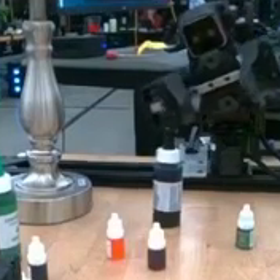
camera depth of the point at (160, 107) = 60.1 cm
camera depth of the point at (210, 252) = 55.8 cm
camera depth of the point at (35, 94) = 63.9 cm
camera depth of the point at (2, 72) = 551.4 cm
camera depth of the point at (2, 102) = 561.1 cm
camera depth of the point at (42, 100) = 64.0 cm
the point at (35, 94) / the point at (2, 72) distance = 510.2 cm
distance from camera to the point at (32, 187) = 65.5 cm
